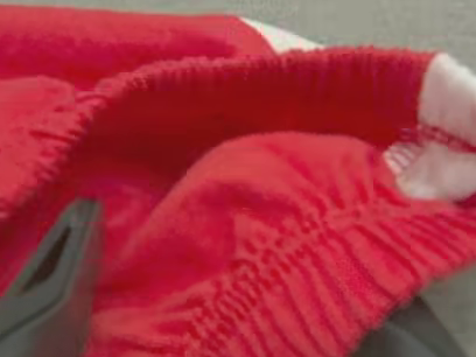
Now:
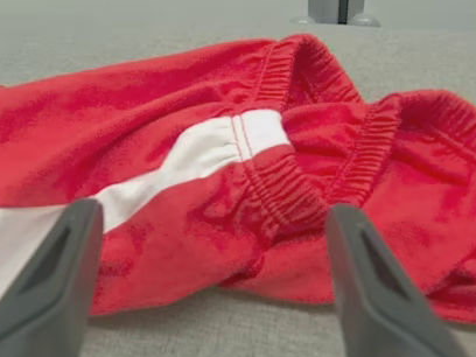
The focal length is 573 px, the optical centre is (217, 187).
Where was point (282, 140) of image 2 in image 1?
moved
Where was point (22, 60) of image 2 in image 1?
out of view
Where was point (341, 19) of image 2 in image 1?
out of view
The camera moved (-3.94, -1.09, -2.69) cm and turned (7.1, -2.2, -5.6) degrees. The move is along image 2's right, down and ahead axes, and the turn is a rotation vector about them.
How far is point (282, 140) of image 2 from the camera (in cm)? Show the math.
In image 1: it moved, so can't triangulate
Depth ≈ 17.5 cm
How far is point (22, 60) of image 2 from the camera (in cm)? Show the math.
In image 1: out of view, so can't triangulate
Depth ≈ 35.8 cm
